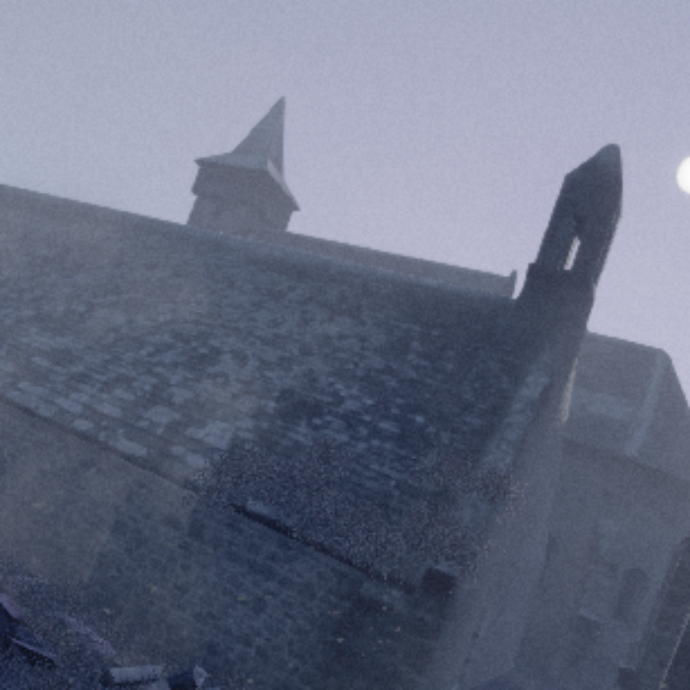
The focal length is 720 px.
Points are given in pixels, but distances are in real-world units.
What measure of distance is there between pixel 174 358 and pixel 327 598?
6706 mm

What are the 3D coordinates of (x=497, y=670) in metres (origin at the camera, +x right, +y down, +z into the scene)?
(4.01, 8.94, 20.41)

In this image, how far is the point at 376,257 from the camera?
3354cm

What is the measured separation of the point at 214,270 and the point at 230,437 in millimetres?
7292

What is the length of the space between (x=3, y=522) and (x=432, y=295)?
11239 mm

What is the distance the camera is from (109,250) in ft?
67.9

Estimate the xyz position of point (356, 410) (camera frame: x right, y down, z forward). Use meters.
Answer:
(0.13, 1.30, 14.28)

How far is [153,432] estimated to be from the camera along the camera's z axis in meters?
13.5

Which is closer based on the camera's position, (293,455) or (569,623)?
(293,455)

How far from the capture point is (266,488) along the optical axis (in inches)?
468

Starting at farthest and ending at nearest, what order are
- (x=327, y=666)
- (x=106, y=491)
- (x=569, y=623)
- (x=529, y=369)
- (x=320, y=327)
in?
1. (x=569, y=623)
2. (x=320, y=327)
3. (x=529, y=369)
4. (x=106, y=491)
5. (x=327, y=666)

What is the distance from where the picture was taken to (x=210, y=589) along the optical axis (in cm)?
1193

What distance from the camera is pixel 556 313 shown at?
16.9m

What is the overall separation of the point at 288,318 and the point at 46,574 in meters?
7.88

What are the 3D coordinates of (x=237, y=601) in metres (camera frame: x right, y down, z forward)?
(-1.84, 4.28, 11.73)

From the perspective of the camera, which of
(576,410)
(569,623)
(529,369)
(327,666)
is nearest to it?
(327,666)

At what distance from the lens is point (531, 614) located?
2456 centimetres

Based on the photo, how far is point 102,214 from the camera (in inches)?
910

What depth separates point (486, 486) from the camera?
12.1 metres

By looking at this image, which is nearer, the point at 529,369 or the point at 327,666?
the point at 327,666

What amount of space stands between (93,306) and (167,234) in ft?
16.4

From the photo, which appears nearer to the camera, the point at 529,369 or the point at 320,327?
the point at 529,369

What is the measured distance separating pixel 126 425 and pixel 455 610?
682 cm
